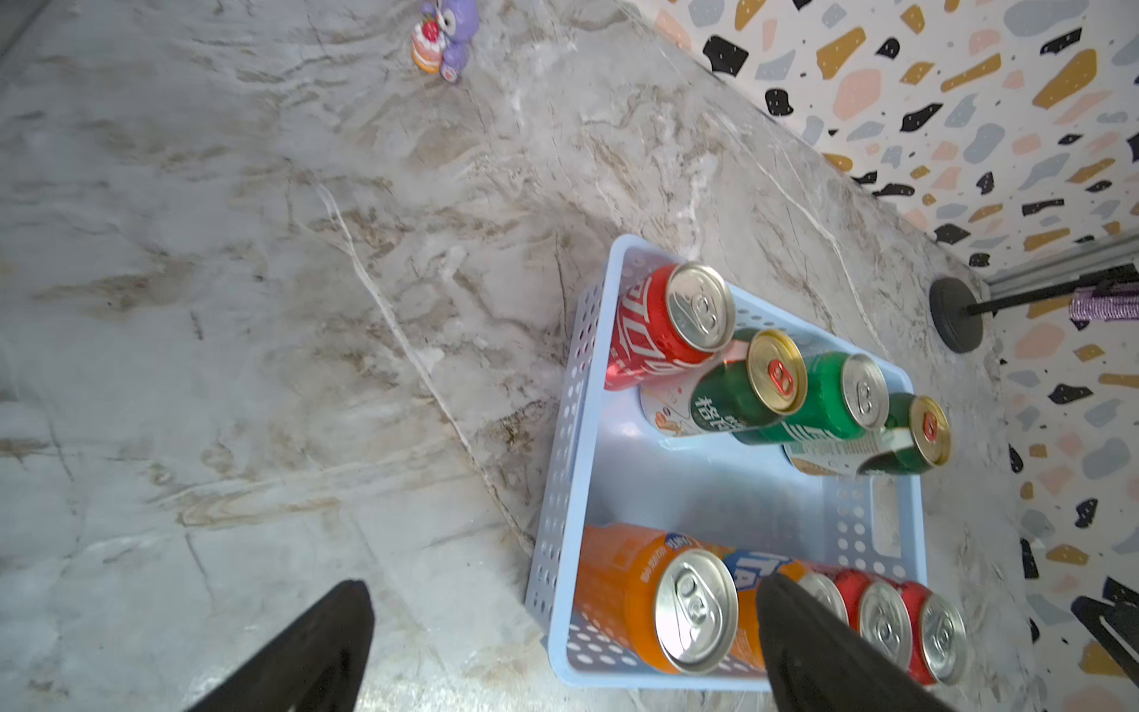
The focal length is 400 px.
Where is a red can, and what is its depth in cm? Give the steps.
Pixel: (674, 322)
Edge pixels: (649, 274), (678, 372)
Apparent size = √((678 - 649)² + (372 - 274)²) = 102 px
True size ≈ 5.9 cm
Distance = focal length × true size / apparent size = 400 × 5.9 / 102 = 23.1 cm
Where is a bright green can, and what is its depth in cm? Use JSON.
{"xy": [844, 409], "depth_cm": 28.3}
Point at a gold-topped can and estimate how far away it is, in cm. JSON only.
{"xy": [911, 446], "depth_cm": 30.8}
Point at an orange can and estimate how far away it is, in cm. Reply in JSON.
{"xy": [654, 594], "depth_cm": 19.7}
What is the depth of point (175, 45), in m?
0.255
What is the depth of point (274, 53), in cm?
27.9
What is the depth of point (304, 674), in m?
0.071
